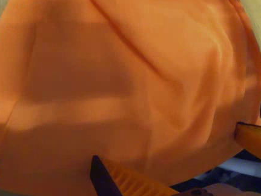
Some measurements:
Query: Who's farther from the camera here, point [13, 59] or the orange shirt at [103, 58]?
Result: The orange shirt at [103, 58].
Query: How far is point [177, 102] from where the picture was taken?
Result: 0.199 m.
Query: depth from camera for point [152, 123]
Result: 0.185 m.
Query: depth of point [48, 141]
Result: 0.140 m.
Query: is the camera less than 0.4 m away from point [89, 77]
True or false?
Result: True.
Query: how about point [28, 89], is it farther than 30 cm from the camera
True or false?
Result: False.
